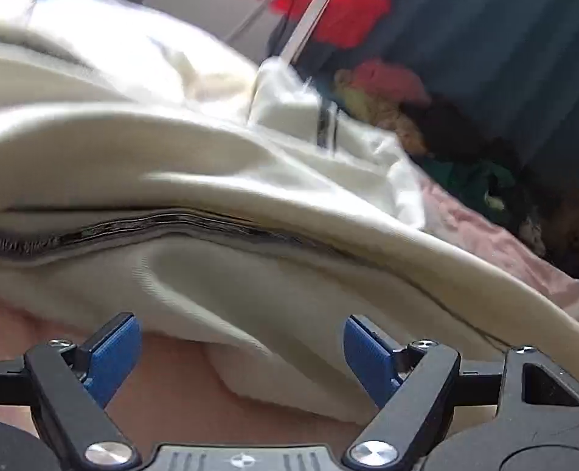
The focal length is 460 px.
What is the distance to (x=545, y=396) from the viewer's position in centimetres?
8.3

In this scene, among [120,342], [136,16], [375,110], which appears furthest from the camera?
[375,110]

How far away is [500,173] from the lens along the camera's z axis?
1381 millimetres

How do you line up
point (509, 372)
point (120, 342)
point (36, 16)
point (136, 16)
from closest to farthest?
point (509, 372)
point (120, 342)
point (36, 16)
point (136, 16)

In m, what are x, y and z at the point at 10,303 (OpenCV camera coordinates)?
(-0.137, 0.036, 0.192)

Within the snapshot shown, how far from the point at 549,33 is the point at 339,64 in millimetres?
858

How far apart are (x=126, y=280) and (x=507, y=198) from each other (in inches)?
55.15

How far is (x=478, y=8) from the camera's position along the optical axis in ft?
4.601

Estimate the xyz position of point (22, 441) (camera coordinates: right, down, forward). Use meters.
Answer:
(-0.040, 0.033, 0.056)

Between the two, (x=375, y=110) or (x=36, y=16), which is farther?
(x=375, y=110)

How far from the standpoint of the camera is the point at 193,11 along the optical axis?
4.969 feet

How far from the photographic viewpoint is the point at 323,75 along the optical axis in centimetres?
149.0

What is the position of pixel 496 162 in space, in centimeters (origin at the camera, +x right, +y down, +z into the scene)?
(71.9, -24.2, 143.6)

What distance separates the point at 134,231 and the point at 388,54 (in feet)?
5.070

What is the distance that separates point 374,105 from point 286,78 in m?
0.871

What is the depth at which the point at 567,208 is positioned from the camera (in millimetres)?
1633

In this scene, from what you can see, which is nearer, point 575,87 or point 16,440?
point 16,440

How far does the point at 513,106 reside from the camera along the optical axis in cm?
159.4

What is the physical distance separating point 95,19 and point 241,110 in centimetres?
21.8

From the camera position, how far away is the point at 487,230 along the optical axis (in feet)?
2.293

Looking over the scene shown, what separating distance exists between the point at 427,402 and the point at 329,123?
52.5 cm

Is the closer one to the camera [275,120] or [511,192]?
[275,120]

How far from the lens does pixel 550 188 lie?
175.2 centimetres
